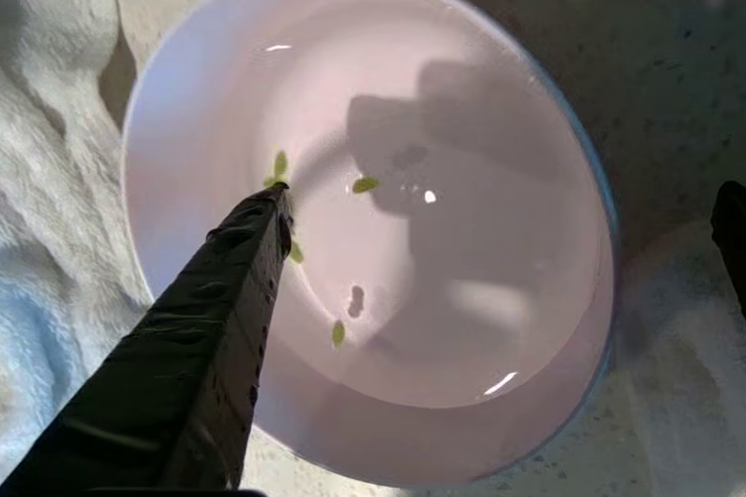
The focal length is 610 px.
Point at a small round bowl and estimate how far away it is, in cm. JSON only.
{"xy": [336, 82], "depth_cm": 15.9}
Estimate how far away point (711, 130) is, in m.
0.141
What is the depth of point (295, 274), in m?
0.188
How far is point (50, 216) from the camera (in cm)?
19.9
